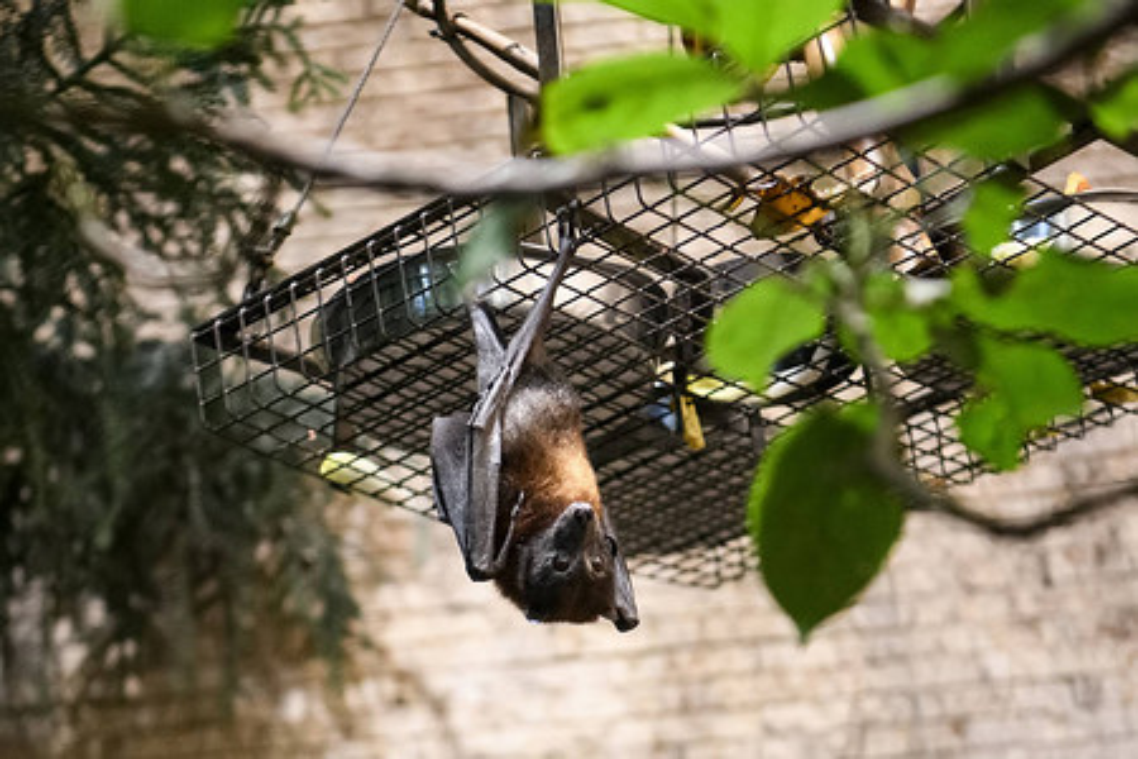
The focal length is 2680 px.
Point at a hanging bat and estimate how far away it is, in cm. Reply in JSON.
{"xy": [527, 479], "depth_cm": 198.9}
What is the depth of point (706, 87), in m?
0.927
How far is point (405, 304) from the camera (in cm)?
172.6
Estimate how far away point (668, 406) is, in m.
1.846
